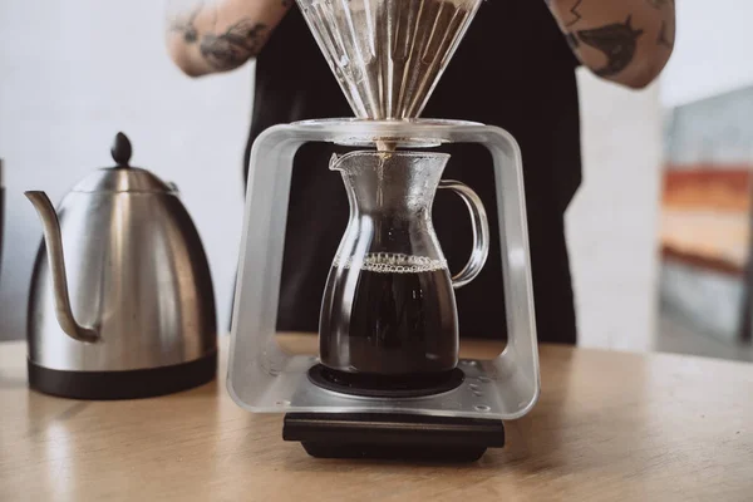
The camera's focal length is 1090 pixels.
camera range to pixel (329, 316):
29 inches.
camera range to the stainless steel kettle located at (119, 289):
31 inches.
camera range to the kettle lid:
32 inches.
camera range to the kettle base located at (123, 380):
31 inches.
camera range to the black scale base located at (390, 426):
26 inches.
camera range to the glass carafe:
28 inches.
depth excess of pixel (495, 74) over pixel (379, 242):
13 inches.
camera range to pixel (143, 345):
31 inches.
